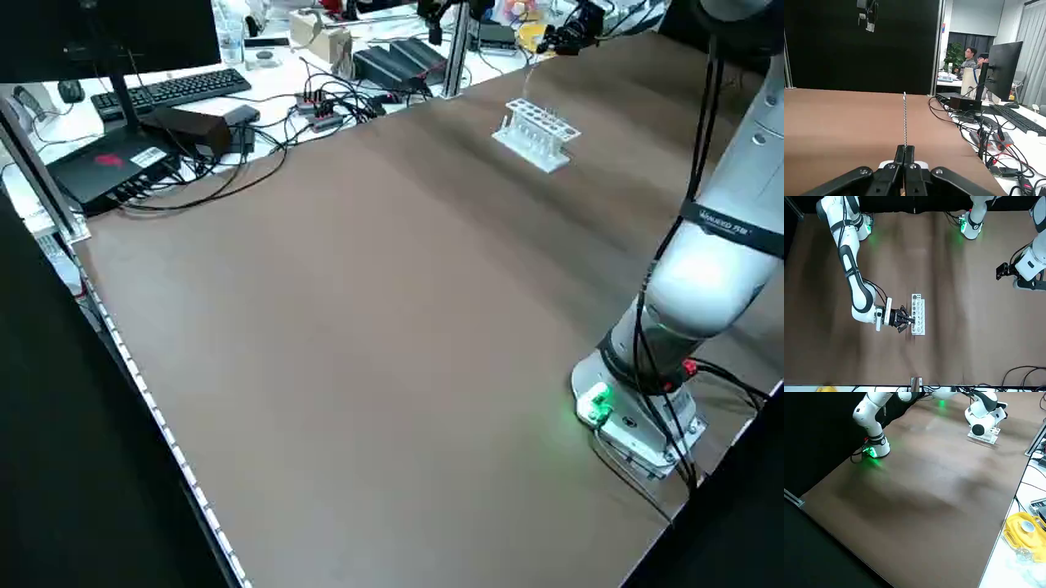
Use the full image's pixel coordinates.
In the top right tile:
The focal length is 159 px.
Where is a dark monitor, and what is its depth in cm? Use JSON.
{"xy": [1005, 67], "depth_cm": 90.5}
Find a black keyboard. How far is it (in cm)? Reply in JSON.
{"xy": [1019, 117], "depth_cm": 96.3}
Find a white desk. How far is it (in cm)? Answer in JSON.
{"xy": [1025, 143], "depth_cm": 70.4}
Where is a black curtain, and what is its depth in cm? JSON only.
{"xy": [866, 61], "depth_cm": 123.7}
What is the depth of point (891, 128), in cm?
72.5
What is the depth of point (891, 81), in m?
1.298
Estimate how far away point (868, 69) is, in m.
1.255
